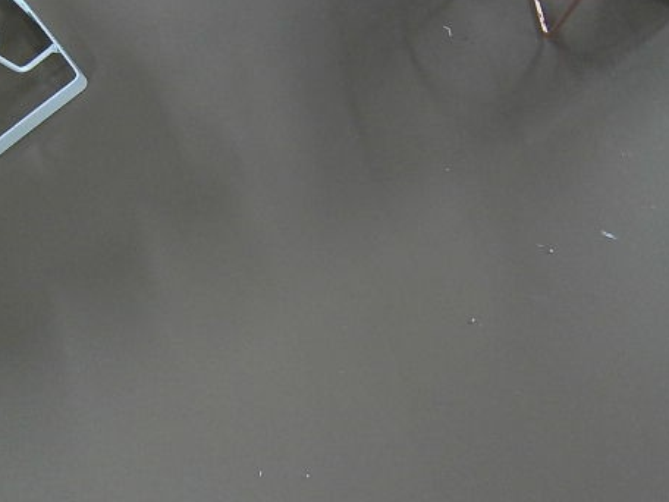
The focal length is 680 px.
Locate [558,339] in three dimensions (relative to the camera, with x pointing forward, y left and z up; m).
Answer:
(0.399, -0.130, -0.051)

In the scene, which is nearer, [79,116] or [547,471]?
[547,471]

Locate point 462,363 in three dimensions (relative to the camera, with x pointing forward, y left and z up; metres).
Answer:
(0.399, -0.074, -0.065)

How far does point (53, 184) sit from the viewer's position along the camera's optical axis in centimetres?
41.6

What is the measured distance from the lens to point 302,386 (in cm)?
39.9

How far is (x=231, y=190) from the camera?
0.413 metres

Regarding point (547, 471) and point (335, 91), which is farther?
point (335, 91)

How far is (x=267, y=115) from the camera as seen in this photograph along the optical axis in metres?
0.417

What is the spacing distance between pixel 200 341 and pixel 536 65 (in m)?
0.263

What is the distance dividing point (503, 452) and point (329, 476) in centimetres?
10.0

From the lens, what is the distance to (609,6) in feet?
1.378

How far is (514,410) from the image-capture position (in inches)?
15.57

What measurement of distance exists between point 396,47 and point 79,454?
12.13 inches

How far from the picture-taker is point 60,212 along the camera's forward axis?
0.414 m

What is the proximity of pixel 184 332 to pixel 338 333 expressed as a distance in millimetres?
91

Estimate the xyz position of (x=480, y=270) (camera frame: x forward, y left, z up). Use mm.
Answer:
(404, -86, -12)

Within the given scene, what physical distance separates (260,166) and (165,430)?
0.544 feet

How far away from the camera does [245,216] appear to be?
41.1 centimetres

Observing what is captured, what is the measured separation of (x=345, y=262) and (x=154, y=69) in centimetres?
16.9

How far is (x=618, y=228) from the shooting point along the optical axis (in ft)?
1.330
